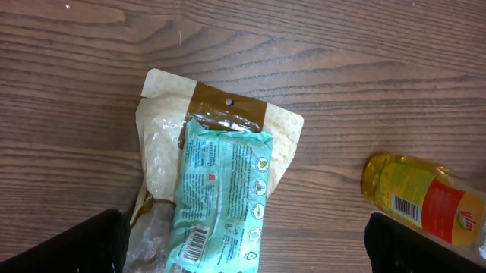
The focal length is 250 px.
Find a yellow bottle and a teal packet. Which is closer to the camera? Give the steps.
Yellow bottle: pixel (411, 186), depth ≈ 22.2 cm
Teal packet: pixel (215, 241), depth ≈ 19.8 cm
Depths: 19.8 < 22.2
Closer to the camera: teal packet
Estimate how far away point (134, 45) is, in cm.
21.5
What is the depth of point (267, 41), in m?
0.234
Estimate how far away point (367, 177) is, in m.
0.265
